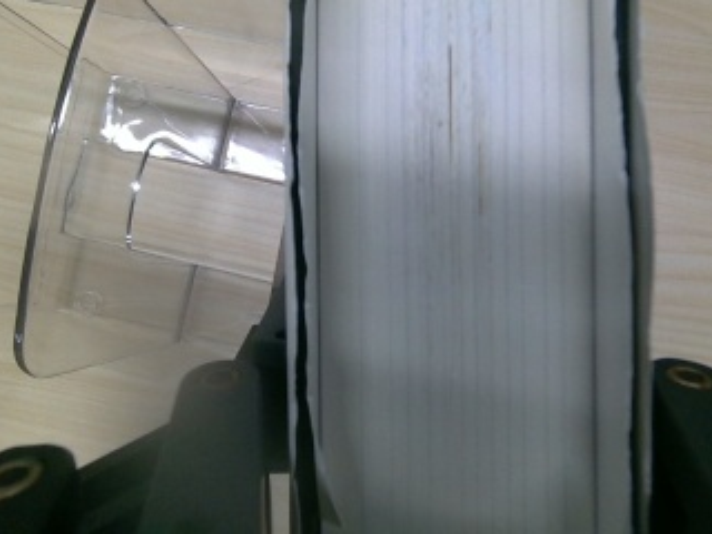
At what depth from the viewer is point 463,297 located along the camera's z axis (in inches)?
2.51

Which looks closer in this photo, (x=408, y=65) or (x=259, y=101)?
(x=408, y=65)

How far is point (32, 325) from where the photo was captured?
0.168 metres

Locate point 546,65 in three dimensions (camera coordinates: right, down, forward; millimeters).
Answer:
(25, -26, 61)

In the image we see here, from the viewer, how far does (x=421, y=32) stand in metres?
0.064

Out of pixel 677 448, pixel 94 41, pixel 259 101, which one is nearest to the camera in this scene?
pixel 677 448

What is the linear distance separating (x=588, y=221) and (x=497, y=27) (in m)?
0.028

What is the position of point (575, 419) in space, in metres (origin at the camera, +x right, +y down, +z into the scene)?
(0.029, 0.020, 0.062)

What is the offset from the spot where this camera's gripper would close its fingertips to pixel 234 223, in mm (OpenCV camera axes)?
(-83, -31, 169)

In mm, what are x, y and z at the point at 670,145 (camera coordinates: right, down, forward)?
(173, -67, 256)

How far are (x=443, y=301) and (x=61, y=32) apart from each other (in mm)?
326

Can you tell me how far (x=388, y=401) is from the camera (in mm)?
66

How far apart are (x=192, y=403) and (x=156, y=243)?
23.6cm

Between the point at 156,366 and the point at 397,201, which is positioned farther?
the point at 156,366

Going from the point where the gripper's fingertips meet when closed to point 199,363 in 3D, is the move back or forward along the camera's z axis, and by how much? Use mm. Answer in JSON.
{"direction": "forward", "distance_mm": 171}

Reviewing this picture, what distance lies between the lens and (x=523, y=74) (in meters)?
0.062

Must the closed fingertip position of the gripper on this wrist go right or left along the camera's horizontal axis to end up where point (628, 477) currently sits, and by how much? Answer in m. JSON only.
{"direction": "right", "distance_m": 0.021}

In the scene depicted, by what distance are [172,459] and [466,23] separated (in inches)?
2.63

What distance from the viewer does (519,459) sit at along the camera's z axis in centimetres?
6.3

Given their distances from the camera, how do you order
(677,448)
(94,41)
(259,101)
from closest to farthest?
(677,448) < (94,41) < (259,101)

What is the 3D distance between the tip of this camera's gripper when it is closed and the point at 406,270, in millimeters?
48

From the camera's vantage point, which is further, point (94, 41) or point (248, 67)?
point (248, 67)

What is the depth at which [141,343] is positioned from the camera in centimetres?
28.7

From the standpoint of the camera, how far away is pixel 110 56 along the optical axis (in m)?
0.210

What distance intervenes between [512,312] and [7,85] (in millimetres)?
343

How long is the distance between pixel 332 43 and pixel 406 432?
0.054m

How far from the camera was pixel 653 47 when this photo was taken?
10.14 inches
